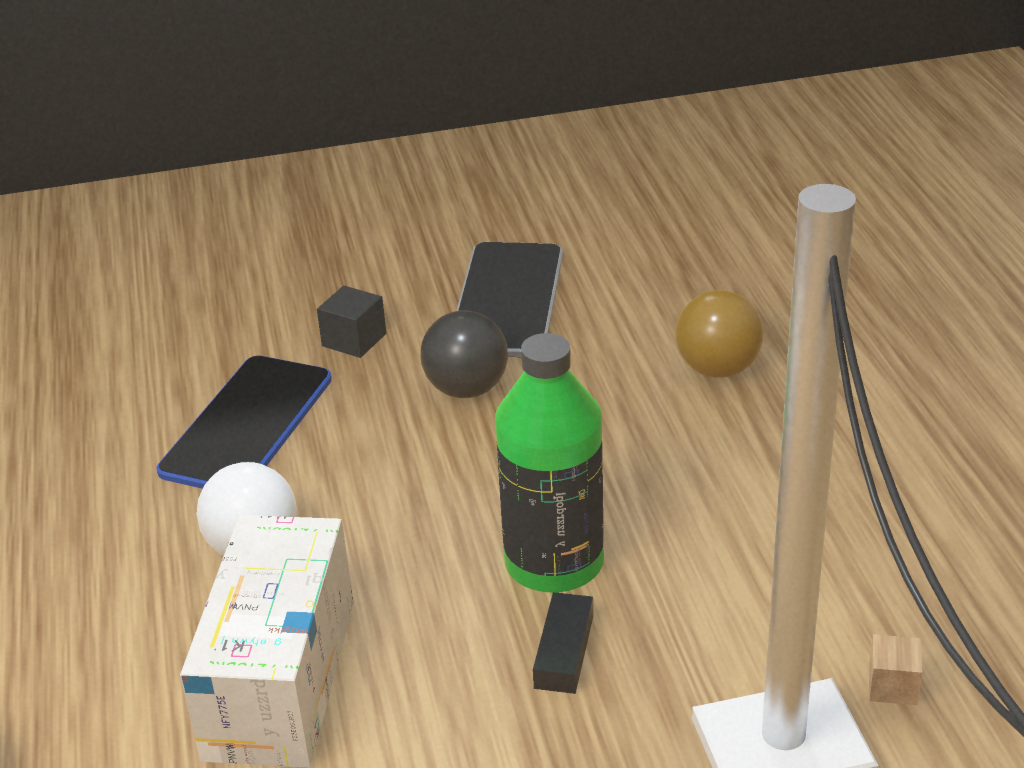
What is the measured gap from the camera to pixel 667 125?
5.207ft

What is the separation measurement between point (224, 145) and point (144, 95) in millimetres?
90

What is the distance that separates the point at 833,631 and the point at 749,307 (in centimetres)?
28.9

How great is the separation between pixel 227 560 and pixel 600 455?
0.792 ft

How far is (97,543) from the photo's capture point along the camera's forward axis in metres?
1.131

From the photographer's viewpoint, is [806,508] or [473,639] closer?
[806,508]

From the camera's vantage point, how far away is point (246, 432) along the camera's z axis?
1.211 meters

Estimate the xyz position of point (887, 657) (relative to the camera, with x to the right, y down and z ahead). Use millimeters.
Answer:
(225, 164, 974)

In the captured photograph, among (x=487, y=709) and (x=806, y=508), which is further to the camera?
(x=487, y=709)

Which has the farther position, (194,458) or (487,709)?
(194,458)

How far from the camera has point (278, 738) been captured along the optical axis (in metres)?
0.948

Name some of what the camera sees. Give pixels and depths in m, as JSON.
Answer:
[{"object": "cube", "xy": [895, 669], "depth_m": 0.966}]

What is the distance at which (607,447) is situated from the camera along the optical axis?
46.89 inches

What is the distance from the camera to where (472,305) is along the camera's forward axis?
133.4 cm

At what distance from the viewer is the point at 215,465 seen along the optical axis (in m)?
1.181

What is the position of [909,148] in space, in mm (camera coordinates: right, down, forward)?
(373, -221, 1529)

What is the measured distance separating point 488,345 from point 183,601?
294 millimetres

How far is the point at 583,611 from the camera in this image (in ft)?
3.386
